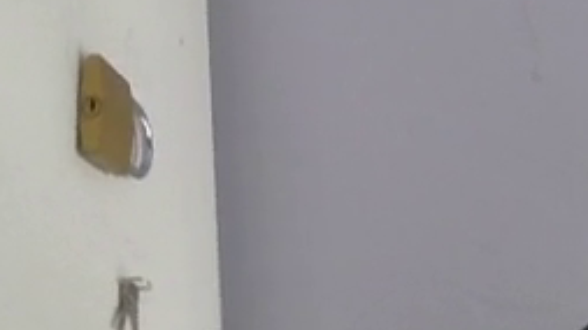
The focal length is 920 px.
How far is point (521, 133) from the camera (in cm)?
80.0
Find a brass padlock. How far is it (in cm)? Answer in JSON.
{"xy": [115, 138], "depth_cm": 59.2}
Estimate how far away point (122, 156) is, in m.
0.603
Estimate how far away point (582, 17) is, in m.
0.788
